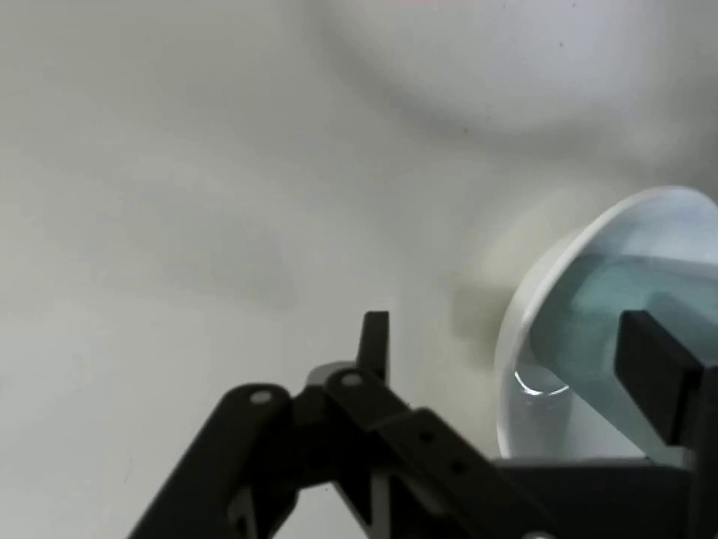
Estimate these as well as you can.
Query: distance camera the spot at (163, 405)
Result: 16.6cm
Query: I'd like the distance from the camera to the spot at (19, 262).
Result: 13.8cm
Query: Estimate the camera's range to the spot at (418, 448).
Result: 9.0cm
